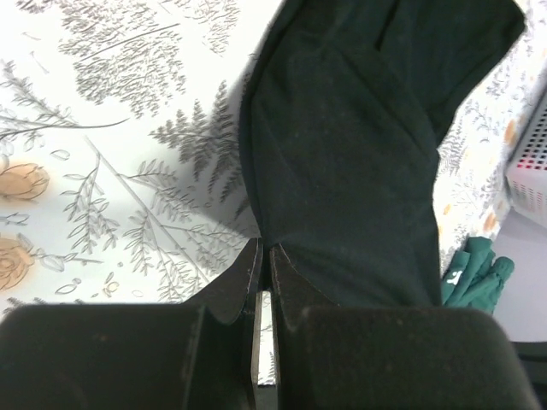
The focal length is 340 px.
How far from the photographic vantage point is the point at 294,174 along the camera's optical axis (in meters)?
0.23

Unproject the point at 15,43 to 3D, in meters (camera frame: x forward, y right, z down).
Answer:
(0.131, -0.099, -0.065)

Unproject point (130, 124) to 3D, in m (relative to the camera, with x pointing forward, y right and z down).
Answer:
(0.168, -0.069, -0.042)

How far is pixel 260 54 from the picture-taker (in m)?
0.20

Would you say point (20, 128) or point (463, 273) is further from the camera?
point (463, 273)

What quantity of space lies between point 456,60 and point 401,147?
0.13 meters

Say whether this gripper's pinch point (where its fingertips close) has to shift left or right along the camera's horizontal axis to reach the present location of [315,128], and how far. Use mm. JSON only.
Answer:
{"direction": "right", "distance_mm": 36}

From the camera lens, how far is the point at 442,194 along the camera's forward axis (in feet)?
1.50

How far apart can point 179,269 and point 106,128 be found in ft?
0.32

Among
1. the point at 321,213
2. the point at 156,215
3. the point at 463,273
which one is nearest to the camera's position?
the point at 156,215

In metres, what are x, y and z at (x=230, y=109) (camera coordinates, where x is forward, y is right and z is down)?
(0.203, -0.022, -0.060)

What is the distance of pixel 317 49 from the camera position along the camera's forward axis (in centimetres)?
22.6

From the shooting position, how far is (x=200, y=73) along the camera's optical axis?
184mm

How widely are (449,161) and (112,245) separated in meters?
0.42

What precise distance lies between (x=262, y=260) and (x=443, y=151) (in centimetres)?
37.9

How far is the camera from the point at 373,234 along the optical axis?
28.4cm

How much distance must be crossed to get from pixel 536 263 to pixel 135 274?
833mm

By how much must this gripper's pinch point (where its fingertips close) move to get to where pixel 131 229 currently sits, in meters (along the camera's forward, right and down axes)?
(0.036, -0.074, -0.006)

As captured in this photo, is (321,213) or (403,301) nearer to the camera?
(321,213)

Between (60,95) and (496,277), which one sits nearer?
(60,95)

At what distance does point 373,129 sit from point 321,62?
0.246 feet

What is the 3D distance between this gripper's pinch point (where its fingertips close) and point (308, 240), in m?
0.10

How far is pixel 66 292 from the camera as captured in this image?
0.17 m

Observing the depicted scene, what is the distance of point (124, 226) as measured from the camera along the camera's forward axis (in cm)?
18.3

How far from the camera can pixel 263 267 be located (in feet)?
0.38

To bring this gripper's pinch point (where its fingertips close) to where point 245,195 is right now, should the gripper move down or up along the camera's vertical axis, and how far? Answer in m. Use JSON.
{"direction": "up", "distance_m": 0.027}

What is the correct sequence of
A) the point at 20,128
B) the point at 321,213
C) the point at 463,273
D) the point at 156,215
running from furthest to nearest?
the point at 463,273
the point at 321,213
the point at 156,215
the point at 20,128
